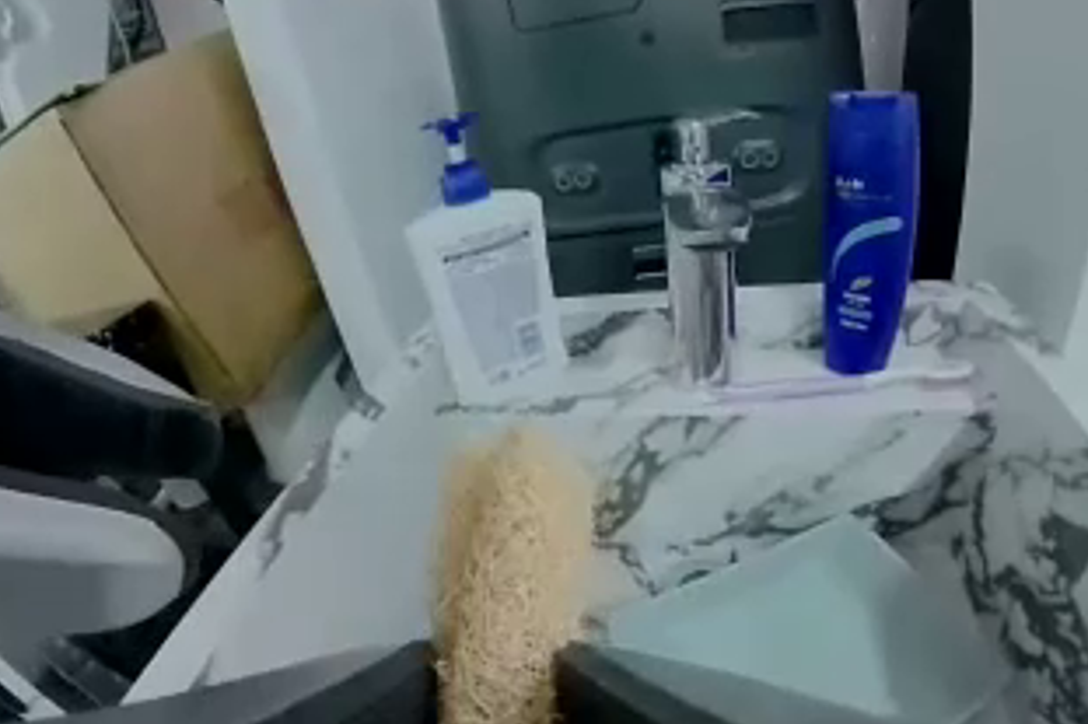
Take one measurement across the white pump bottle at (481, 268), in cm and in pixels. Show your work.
Real size ≈ 19.4 cm
Endpoints: (456, 117), (503, 400)
Size in the image = sqrt((503 - 456)^2 + (400 - 117)^2) = 287 px
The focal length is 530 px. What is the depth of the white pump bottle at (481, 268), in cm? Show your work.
Depth = focal length * real size / size in the image = 530 * 19.4 / 287 = 35.8 cm
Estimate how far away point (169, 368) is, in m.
0.66
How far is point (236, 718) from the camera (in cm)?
6.4
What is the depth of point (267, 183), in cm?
71.1
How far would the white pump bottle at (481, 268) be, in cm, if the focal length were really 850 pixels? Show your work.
Depth = focal length * real size / size in the image = 850 * 19.4 / 287 = 57.5 cm
